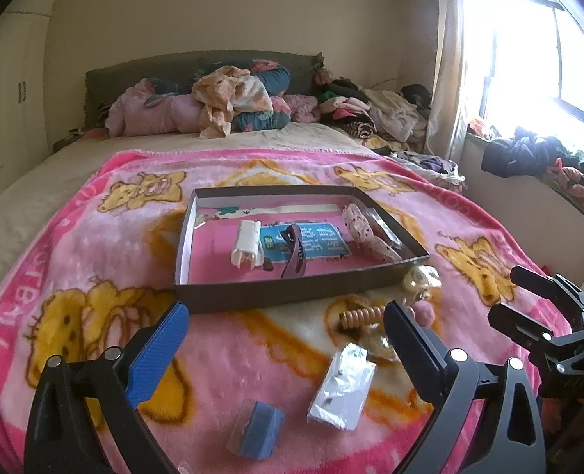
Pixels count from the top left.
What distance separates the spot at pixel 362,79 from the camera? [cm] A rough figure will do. Approximately 199 cm.
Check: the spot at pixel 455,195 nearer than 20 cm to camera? No.
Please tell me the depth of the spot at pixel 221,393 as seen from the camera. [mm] Approximately 157 mm.
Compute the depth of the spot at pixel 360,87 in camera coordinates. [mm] Approximately 1793 mm.
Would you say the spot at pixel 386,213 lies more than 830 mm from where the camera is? No.
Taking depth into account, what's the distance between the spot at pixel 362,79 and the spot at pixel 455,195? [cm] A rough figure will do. Approximately 210 cm.
